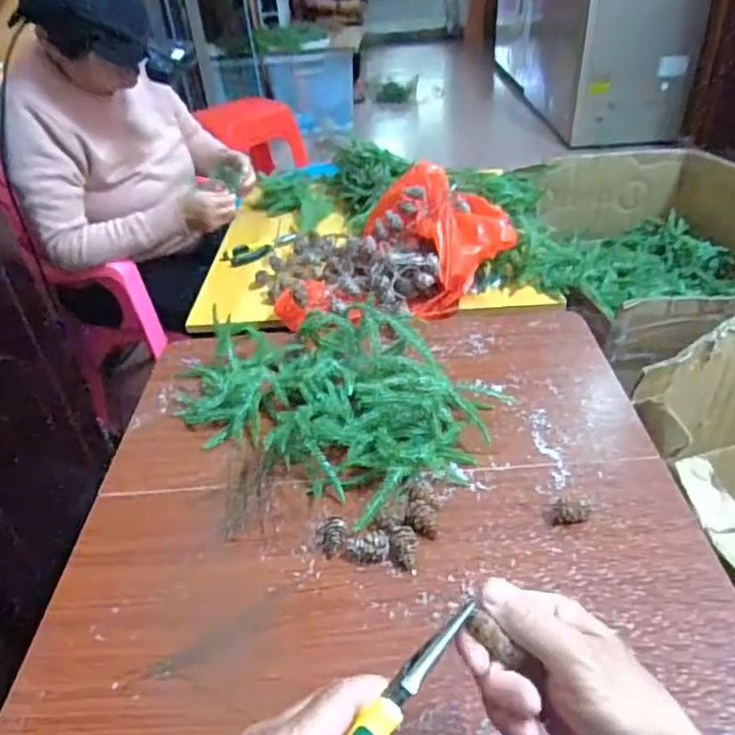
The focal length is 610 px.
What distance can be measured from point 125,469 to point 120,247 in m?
0.610

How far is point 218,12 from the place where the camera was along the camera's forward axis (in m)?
2.499

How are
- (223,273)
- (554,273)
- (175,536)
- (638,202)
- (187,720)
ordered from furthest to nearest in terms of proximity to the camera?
(638,202)
(223,273)
(554,273)
(175,536)
(187,720)

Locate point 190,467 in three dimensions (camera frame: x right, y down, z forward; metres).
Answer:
(-0.190, 0.108, 0.655)

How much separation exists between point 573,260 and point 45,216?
35.66 inches

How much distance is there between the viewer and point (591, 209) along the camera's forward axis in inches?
57.35

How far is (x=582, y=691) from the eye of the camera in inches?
11.69

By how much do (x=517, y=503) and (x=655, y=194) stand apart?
3.784 ft

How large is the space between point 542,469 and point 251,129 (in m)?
1.723

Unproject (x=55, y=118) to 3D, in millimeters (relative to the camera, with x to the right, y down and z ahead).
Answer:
(-533, -426, 1043)

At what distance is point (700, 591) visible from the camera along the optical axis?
0.498 m

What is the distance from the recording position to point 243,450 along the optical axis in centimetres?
66.3

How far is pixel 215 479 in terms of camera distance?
637 millimetres

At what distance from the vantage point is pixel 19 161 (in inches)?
41.37

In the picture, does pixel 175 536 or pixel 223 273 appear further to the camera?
pixel 223 273

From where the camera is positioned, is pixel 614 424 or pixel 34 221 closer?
pixel 614 424

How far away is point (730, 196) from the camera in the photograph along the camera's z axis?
4.277 feet

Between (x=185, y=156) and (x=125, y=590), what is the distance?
0.997m

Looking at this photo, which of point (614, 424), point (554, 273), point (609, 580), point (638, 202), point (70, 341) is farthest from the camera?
point (638, 202)

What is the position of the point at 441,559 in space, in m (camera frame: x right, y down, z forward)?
(0.066, 0.170, 0.539)

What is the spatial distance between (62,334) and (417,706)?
3.584 ft

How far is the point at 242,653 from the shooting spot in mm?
488

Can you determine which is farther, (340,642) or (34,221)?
(34,221)
